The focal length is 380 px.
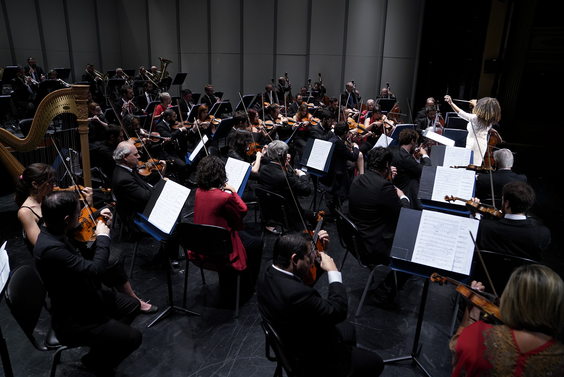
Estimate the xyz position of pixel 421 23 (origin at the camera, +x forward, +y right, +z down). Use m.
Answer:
(11.50, 4.23, -4.99)

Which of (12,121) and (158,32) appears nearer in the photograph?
(12,121)

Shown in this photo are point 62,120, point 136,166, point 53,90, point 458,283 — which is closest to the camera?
point 458,283

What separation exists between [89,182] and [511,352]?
3847 millimetres

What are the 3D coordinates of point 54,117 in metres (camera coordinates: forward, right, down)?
(3.75, -2.25, -0.70)

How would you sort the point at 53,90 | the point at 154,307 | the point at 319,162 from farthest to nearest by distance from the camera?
the point at 53,90 > the point at 319,162 > the point at 154,307

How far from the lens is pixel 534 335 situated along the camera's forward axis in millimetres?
1521

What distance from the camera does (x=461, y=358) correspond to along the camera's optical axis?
5.39ft

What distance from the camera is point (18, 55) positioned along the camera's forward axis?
11.7 meters

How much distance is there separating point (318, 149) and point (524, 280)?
12.3ft

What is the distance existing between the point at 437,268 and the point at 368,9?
1092 cm

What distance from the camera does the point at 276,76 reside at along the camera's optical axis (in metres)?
12.9

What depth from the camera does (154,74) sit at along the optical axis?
1205 centimetres

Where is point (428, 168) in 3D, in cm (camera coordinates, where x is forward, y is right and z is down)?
(409, 158, -21)

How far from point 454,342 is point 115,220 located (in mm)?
4619

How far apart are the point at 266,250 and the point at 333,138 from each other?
1865mm

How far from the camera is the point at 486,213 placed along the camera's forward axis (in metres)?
3.09

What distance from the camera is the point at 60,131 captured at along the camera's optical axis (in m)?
6.23

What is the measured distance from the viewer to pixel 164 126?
6.44 metres

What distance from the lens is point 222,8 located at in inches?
490

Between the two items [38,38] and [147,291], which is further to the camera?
[38,38]

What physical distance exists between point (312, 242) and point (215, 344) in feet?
4.25

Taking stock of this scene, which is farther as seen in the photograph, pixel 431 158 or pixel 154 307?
pixel 431 158
